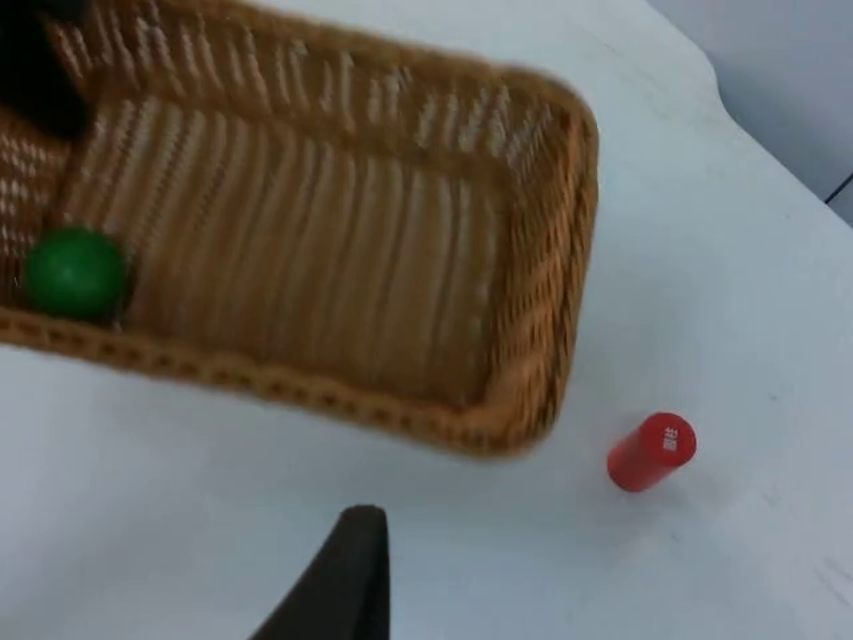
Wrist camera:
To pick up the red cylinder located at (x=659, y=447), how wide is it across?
~1.1 inches.
